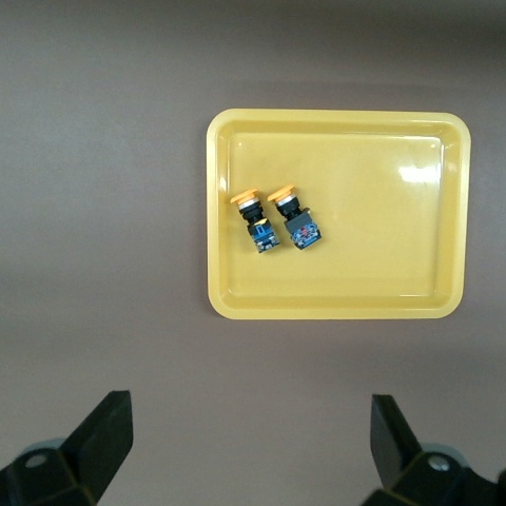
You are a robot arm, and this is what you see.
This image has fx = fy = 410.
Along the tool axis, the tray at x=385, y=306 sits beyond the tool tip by 0.370 m.
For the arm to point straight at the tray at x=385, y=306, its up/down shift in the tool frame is 0.052 m down.
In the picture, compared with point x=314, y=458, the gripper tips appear higher.
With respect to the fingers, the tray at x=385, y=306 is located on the right.
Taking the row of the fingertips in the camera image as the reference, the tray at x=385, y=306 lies above it.
